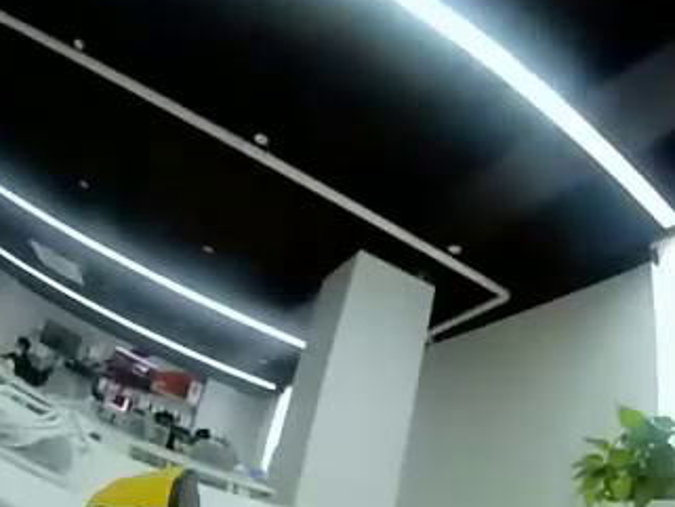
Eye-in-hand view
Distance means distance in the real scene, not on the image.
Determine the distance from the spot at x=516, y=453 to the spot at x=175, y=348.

12.5 feet

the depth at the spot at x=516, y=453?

7.8 feet

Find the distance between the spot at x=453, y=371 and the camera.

10.8 feet

